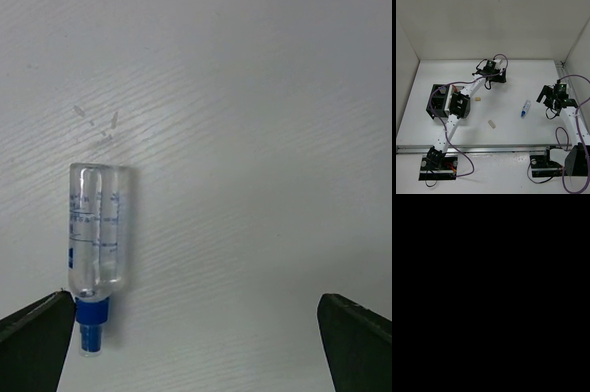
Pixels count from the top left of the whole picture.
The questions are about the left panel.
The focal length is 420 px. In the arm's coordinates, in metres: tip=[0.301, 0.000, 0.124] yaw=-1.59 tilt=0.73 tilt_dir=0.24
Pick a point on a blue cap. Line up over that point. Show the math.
Blue cap: pixel (92, 312)
Spot straight below the gripper: (240, 246)
Error right in the image ≈ -0.095 m
Error up in the image ≈ -0.043 m
Image right, in the arm's axes = (cos(yaw), sin(yaw)) = (cos(-1.59), sin(-1.59)) = (-0.019, -1.000)
Image up, in the arm's axes = (-sin(yaw), cos(yaw)) = (1.000, -0.019)
Move = error right * image right + error up * image up = -0.095 * (-0.019, -1.000) + (-0.043) * (1.000, -0.019) = (-0.041, 0.096) m
New position = tip + move = (0.301, 0.000) + (-0.041, 0.096) = (0.260, 0.096) m
Length of the move = sqrt((-0.041)^2 + 0.096^2) = 0.104 m
Already lined up (within 0.02 m)? 0.104 >= 0.02, so no
